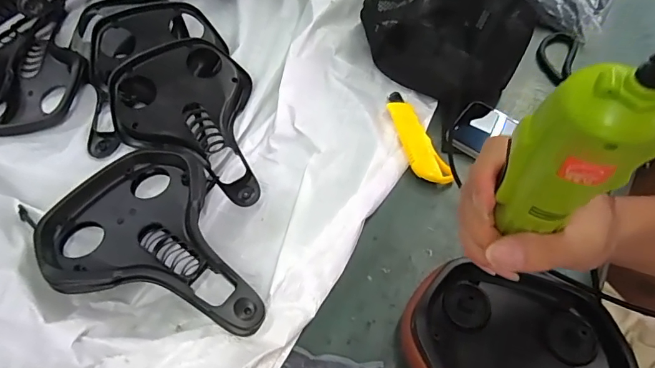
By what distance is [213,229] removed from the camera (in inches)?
19.43

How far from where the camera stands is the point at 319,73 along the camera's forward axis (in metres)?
0.579

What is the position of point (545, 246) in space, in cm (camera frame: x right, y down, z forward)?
(12.8, 3.6, 24.7)

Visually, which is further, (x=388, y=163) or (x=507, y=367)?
(x=388, y=163)

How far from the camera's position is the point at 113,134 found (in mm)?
543

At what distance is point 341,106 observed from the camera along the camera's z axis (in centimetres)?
56.8

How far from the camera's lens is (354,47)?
2.006 ft

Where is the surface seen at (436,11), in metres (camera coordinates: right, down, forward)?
(0.142, -0.223, 0.540)

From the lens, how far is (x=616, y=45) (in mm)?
615

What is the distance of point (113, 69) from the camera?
1.781 feet

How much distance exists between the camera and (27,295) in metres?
0.400

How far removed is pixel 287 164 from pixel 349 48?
0.201 meters

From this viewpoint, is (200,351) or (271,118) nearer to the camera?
(200,351)

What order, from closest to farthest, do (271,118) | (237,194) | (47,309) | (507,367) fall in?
(507,367) → (47,309) → (237,194) → (271,118)

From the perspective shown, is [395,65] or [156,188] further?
[395,65]

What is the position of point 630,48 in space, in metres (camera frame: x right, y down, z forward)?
(0.450, -0.201, 0.615)

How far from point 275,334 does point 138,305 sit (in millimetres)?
155

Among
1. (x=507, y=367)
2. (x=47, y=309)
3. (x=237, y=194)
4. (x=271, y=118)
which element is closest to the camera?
(x=507, y=367)

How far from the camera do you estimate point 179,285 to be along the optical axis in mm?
413

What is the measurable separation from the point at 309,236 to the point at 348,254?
0.047 m

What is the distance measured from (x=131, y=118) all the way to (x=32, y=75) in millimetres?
209

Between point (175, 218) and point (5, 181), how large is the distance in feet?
0.721

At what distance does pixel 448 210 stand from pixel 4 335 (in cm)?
46.5
